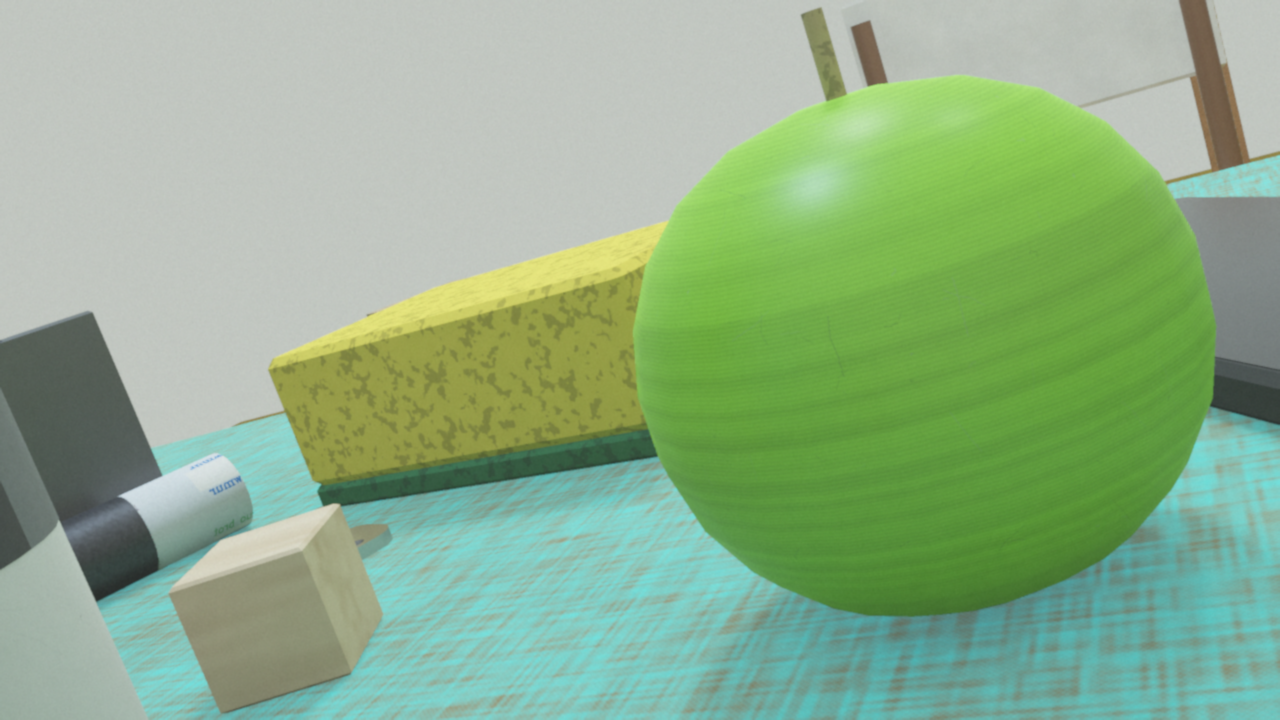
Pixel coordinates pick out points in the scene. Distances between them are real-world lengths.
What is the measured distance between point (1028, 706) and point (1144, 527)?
0.127 ft

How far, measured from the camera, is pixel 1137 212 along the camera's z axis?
0.373 ft

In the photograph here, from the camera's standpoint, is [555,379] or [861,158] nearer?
[861,158]

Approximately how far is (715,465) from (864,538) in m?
0.017

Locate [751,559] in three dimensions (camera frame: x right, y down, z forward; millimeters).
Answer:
(12, 22, 129)

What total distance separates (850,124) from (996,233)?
2.0cm

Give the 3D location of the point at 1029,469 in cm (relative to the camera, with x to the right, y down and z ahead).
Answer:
(3.6, 1.0, 10.9)

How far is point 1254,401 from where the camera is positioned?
15.8 centimetres

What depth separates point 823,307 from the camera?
0.362 feet

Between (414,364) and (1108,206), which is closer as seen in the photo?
(1108,206)

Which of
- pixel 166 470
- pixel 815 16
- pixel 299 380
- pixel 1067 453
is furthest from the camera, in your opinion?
pixel 166 470

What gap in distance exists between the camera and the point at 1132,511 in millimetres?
118

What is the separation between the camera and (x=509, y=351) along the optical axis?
25.1 cm

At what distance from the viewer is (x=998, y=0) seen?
1.448 metres

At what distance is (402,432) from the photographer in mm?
274

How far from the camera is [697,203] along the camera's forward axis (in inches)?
5.02

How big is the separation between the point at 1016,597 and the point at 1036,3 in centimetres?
145.6
